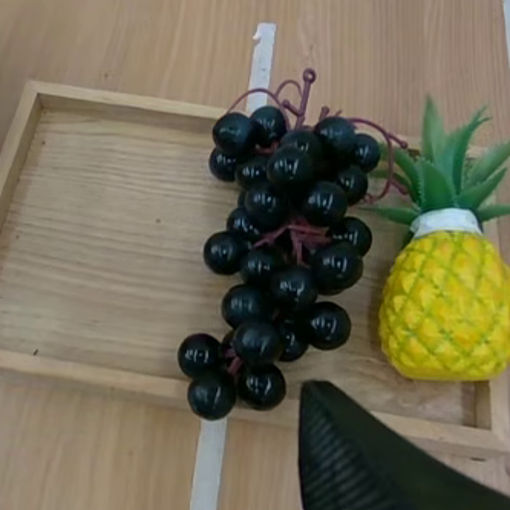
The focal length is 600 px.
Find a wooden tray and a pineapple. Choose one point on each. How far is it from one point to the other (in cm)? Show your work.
Wooden tray: at (83, 284), depth: about 30.0 cm
Pineapple: at (447, 316), depth: about 23.9 cm
Gap across the image: about 15.9 cm
Depth gap = 30.0 - 23.9 = 6.1 cm
Total distance = sqrt(gap across the image^2 + depth gap^2) = sqrt(15.9^2 + 6.1^2) = 17.0 cm
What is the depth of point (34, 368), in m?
0.27
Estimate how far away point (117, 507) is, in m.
0.26
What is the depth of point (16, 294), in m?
0.30
